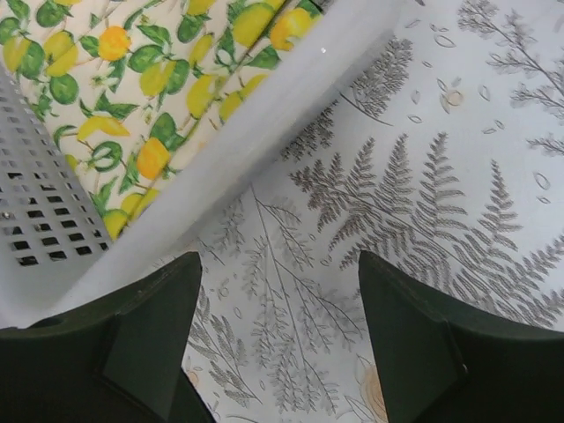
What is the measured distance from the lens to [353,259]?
19.8 cm

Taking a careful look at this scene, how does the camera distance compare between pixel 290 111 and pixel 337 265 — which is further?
pixel 337 265

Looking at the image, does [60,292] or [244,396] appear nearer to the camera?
[60,292]

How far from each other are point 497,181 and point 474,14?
0.292 feet

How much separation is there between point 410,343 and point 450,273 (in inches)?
4.00

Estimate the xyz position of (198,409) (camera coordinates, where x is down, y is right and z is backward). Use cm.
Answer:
(13.4, -5.8, -23.8)

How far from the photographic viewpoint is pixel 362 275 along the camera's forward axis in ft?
0.493

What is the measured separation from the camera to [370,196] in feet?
0.644

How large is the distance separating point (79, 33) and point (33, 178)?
0.308 ft

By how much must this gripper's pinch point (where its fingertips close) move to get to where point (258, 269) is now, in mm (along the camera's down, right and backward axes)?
(15, -14, -73)

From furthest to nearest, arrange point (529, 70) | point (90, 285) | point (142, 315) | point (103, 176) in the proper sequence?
point (103, 176), point (529, 70), point (90, 285), point (142, 315)

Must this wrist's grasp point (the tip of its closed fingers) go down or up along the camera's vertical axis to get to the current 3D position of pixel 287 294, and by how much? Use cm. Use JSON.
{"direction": "down", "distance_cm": 3.0}

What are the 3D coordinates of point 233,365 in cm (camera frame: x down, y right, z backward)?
(9.9, -3.2, -22.7)

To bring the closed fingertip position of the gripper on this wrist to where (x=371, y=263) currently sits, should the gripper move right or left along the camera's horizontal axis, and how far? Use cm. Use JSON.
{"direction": "right", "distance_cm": 3.6}

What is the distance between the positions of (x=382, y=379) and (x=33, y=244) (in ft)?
0.603

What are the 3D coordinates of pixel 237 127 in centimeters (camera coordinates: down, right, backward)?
(-2.8, -1.4, -10.9)

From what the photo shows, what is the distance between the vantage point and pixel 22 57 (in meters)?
0.216

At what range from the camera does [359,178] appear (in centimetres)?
19.9

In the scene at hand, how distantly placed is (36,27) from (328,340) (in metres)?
0.264

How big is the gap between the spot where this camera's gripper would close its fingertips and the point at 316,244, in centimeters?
6.3

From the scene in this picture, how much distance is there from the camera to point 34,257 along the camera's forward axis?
0.585 ft

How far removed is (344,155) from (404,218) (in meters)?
0.050

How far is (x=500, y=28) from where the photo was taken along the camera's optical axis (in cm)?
17.4

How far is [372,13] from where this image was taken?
9.5 centimetres

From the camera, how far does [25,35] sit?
217mm

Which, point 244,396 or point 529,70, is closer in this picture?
point 529,70

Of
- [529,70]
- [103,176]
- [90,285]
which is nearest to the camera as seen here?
[90,285]
